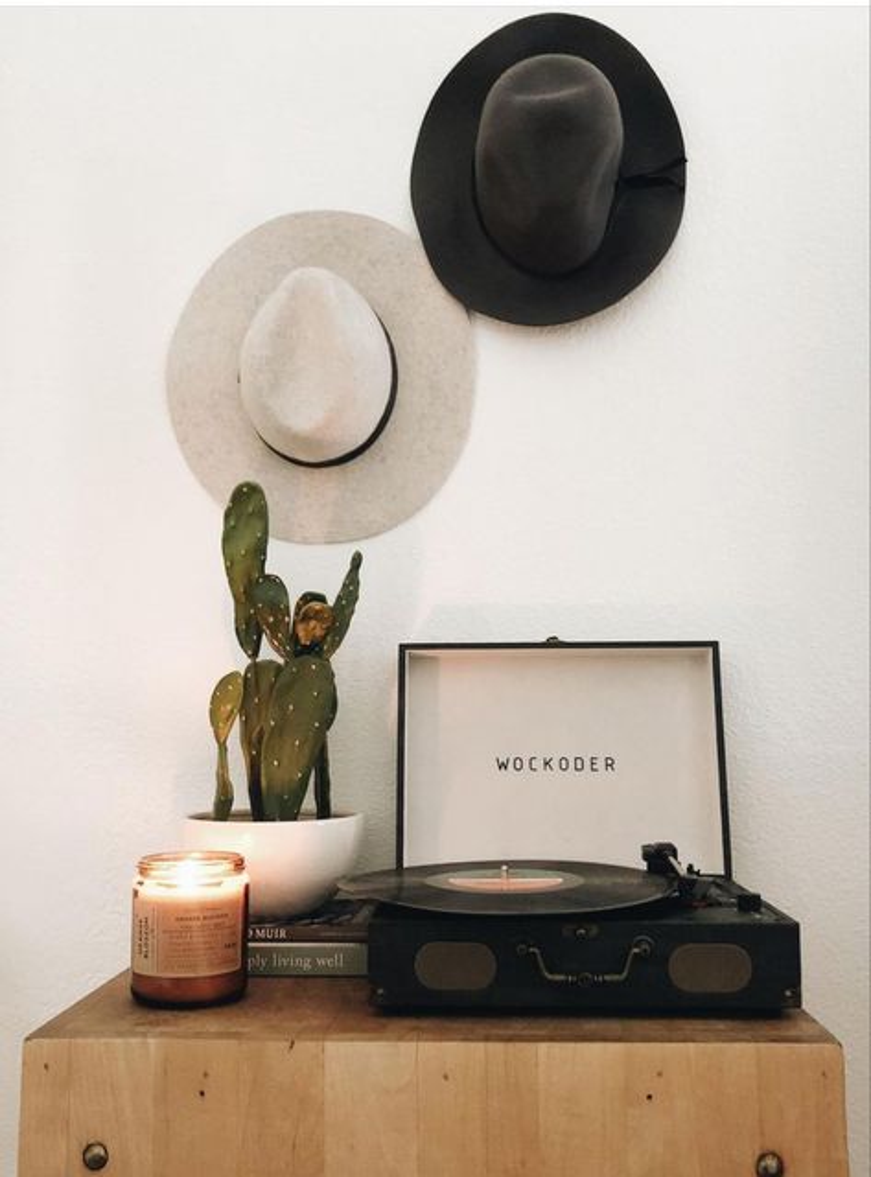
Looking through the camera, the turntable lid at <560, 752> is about 166 centimeters away.
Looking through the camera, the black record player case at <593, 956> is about 133 centimeters away.
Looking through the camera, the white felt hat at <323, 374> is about 166 centimeters away.
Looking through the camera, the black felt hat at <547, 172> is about 163 centimeters away.
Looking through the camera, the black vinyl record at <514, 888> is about 141 centimeters away.
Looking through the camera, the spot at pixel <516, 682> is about 167 centimeters away.
